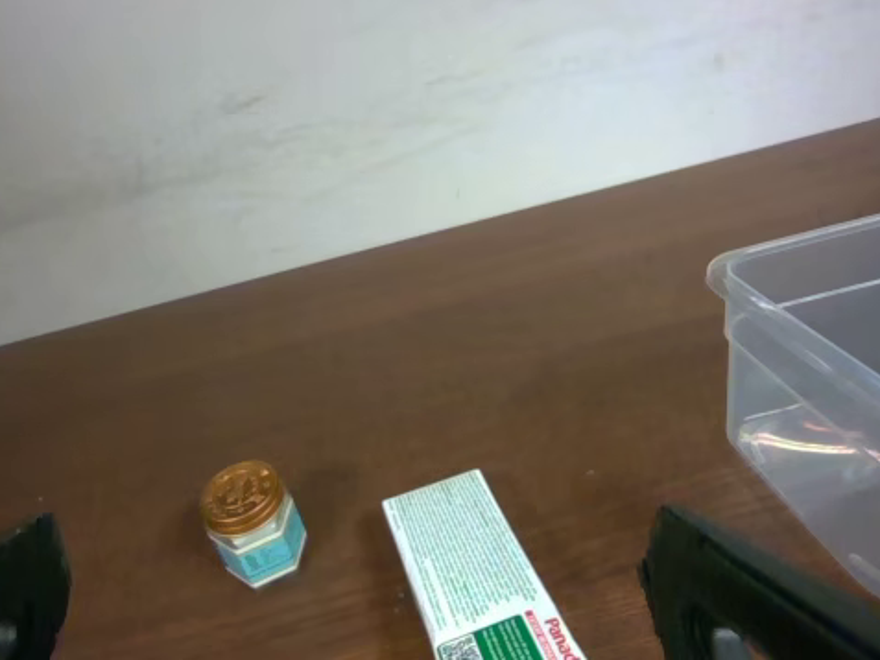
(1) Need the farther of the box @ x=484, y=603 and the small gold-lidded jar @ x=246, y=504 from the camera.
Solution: The small gold-lidded jar
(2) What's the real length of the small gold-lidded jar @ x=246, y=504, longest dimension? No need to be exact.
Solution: 2 inches
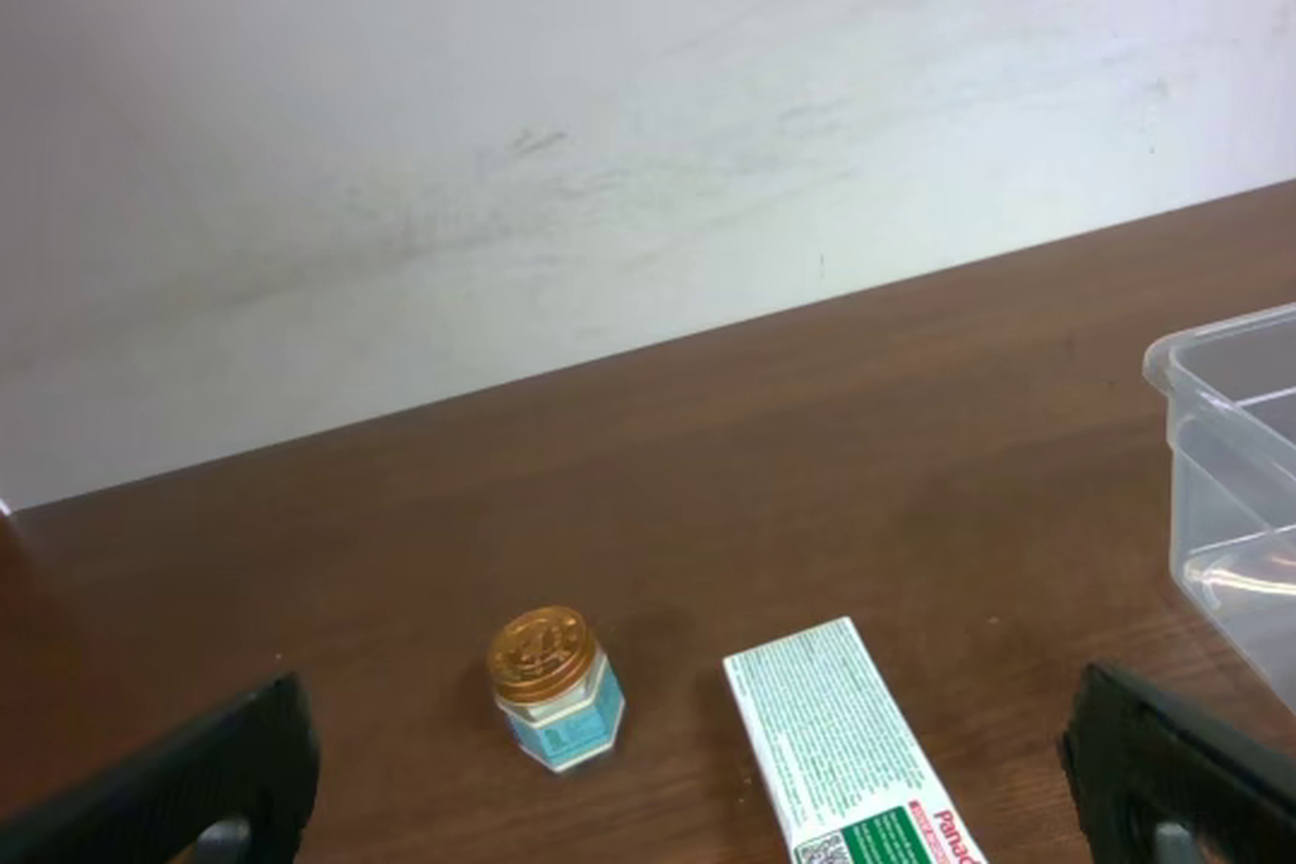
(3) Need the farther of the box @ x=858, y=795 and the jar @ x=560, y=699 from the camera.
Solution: The jar
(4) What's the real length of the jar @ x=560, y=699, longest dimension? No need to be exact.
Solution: 2 inches
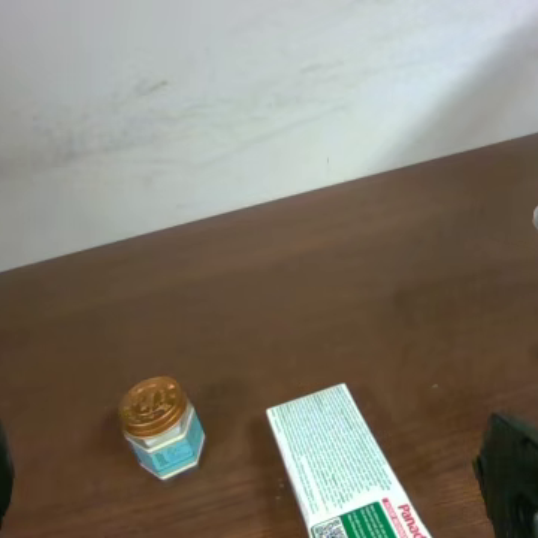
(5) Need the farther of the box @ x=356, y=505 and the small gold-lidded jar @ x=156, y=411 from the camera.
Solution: The small gold-lidded jar
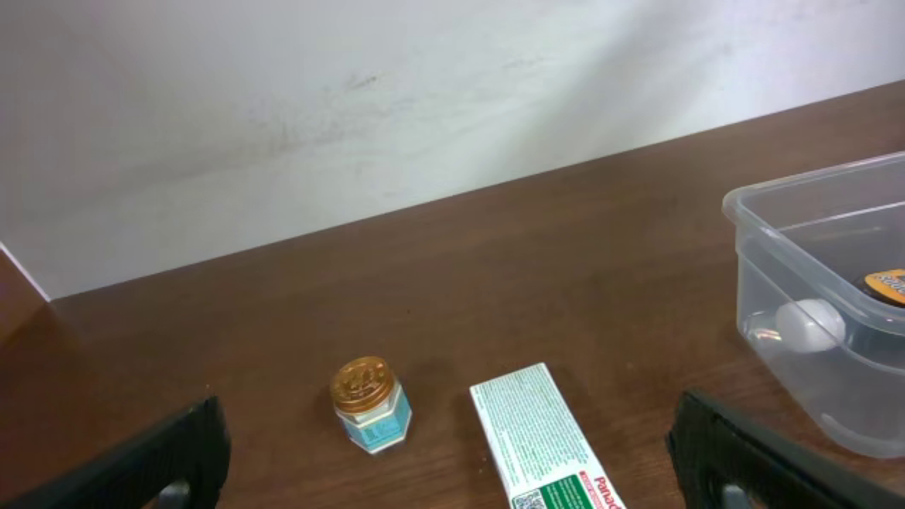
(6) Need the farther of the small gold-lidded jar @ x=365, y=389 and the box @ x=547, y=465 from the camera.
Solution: The small gold-lidded jar
